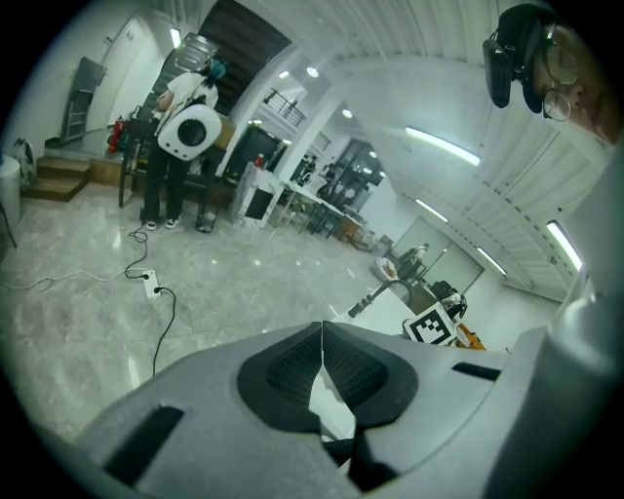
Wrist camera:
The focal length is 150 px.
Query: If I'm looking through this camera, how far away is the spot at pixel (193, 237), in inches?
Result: The depth is 47.9 in.
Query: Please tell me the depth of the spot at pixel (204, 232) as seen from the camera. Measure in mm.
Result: Its depth is about 1368 mm.
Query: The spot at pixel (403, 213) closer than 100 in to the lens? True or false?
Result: false
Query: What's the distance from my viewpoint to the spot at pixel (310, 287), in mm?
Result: Close to 1730 mm.
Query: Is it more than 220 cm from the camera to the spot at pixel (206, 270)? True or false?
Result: false
